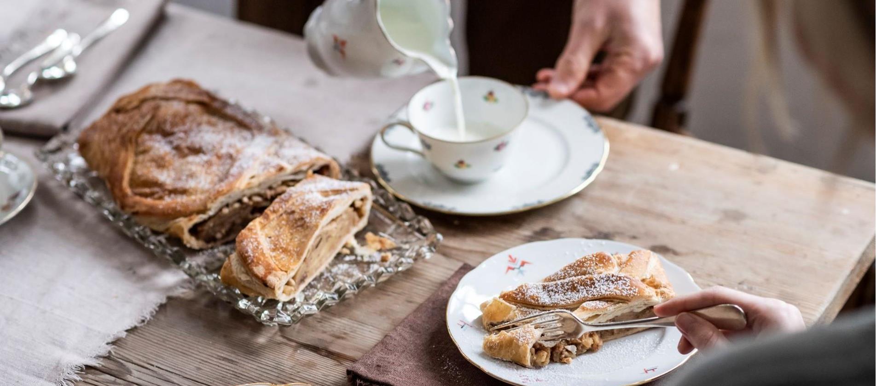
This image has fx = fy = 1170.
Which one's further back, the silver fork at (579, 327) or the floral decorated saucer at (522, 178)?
The floral decorated saucer.
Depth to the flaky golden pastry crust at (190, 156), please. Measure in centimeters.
~95.4 cm.
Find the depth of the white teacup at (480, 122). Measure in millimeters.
~1010 mm.
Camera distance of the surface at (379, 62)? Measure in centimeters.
~96.8 cm.
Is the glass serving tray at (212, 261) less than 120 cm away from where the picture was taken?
Yes.
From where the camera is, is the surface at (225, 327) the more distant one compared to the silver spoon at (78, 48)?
No.
